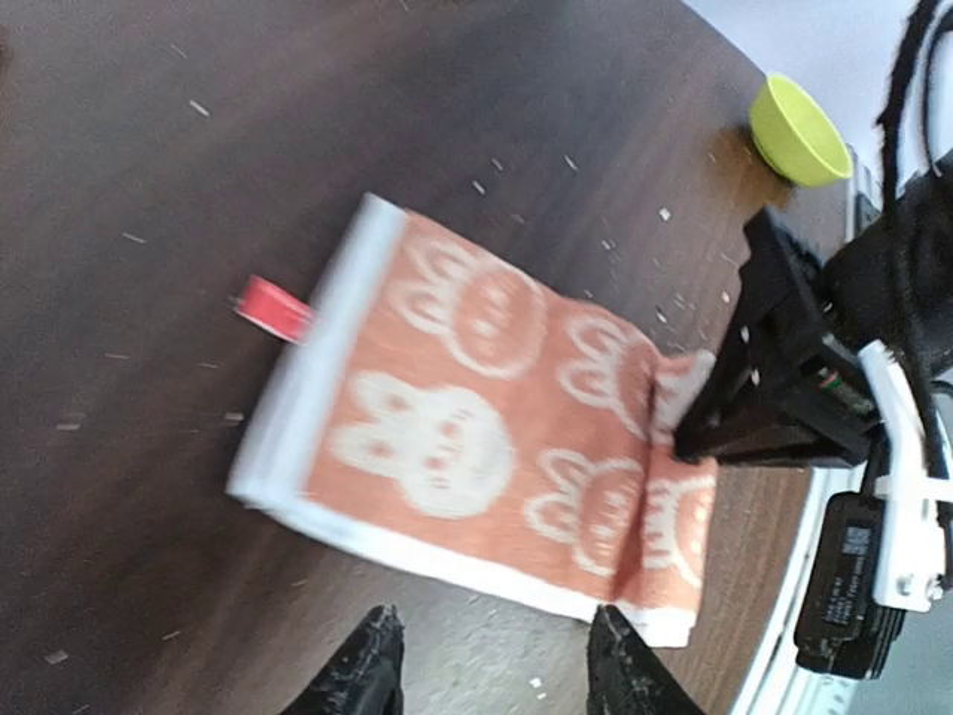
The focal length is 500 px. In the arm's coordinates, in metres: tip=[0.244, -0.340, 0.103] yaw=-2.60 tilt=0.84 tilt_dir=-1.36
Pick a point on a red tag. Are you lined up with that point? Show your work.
Red tag: at (276, 312)
Spot straight below the gripper: (409, 592)
Gap right in the image ≈ -0.061 m
Gap up in the image ≈ 0.106 m
Image right, in the arm's axes = (cos(yaw), sin(yaw)) = (cos(-2.60), sin(-2.60)) = (-0.857, -0.516)
Image up, in the arm's axes = (-sin(yaw), cos(yaw)) = (0.516, -0.857)
Move = gap right * image right + gap up * image up = -0.061 * (-0.857, -0.516) + 0.106 * (0.516, -0.857) = (0.107, -0.059) m
Target = tip + move = (0.244, -0.340) + (0.107, -0.059) = (0.351, -0.399) m
Length of the move = sqrt(0.107^2 + (-0.059)^2) = 0.122 m
Lined up (within 0.02 m)? 0.122 >= 0.02, so no
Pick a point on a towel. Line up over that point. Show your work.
Towel: at (465, 425)
Spot straight below the gripper: (409, 592)
Gap right in the image ≈ 0.017 m
Gap up in the image ≈ 0.065 m
Image right, in the arm's axes = (cos(yaw), sin(yaw)) = (cos(-2.60), sin(-2.60)) = (-0.857, -0.516)
Image up, in the arm's axes = (-sin(yaw), cos(yaw)) = (0.516, -0.857)
Move = gap right * image right + gap up * image up = 0.017 * (-0.857, -0.516) + 0.065 * (0.516, -0.857) = (0.019, -0.064) m
Target = tip + move = (0.244, -0.340) + (0.019, -0.064) = (0.263, -0.404) m
Length of the move = sqrt(0.019^2 + (-0.064)^2) = 0.067 m
Lined up to begin with (within 0.02 m)? 0.067 >= 0.02, so no
